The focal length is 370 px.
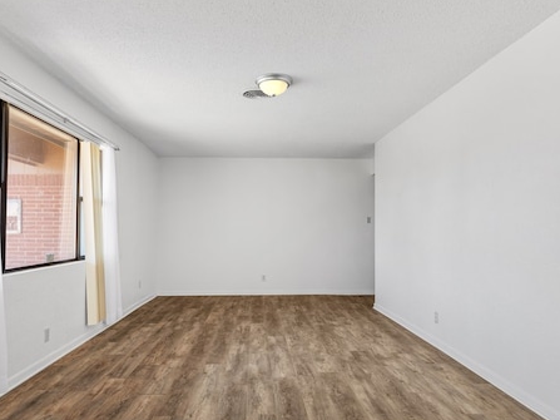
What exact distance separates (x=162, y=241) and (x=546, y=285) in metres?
6.08

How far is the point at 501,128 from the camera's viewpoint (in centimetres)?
299

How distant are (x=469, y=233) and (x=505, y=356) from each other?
1.04 m

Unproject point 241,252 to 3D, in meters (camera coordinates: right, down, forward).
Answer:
(-0.77, 0.83, 7.14)

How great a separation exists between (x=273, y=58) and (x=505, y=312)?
8.75 ft

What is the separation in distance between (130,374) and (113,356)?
0.56m

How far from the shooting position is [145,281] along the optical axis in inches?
247

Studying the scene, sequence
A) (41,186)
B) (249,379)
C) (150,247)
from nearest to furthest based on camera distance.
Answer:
(249,379), (41,186), (150,247)

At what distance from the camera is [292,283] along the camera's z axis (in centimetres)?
717

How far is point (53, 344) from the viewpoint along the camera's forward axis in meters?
3.33

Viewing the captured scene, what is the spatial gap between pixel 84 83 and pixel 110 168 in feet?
4.28

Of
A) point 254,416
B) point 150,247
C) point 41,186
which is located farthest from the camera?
point 150,247

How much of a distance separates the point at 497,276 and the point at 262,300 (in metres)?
4.24

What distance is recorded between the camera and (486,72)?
10.5 ft

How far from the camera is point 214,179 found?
7196 millimetres

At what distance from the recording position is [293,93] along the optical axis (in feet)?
12.6

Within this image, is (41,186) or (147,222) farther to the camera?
(147,222)

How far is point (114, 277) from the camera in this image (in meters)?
4.53

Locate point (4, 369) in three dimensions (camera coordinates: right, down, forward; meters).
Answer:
(-1.91, 1.10, 2.45)

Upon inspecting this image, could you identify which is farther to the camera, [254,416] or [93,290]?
[93,290]

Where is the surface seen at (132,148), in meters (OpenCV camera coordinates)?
(-2.27, -0.93, 5.58)

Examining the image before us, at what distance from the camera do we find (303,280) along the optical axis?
7.20m

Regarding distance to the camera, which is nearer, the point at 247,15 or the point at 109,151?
the point at 247,15
